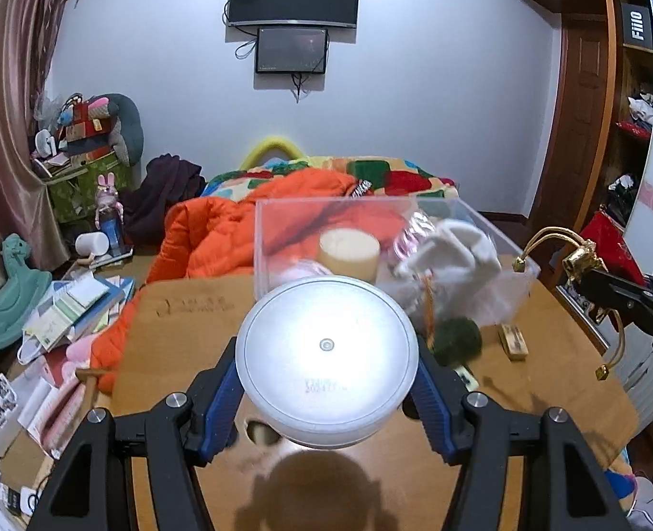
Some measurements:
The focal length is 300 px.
What distance separates the spot at (x=298, y=135) from the camera? In millimetres, please. Roughly is fine. Number only.
Answer:
1700
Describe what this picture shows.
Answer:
A black gripper with blue pads is at a round white object above a wooden table, with a clear plastic bin, orange fabric and assorted clutter behind it.
Estimate the distance from the camera to the round white plastic container at (x=326, y=362). In millimetres, please. Roughly is fine. Number only.
Answer:
91
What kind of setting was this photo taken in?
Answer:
It was taken indoors, in a cluttered room with pale walls.
Say the depth of the point at (x=350, y=254). In millimetres, please. Roughly is fine. Number only.
Answer:
242
By what amount is the spot at (x=158, y=119) deeper than the point at (x=457, y=335)? In millimetres, please. Roughly is fine. Number only.
Answer:
1233
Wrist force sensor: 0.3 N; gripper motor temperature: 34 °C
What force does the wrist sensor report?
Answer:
0.3 N
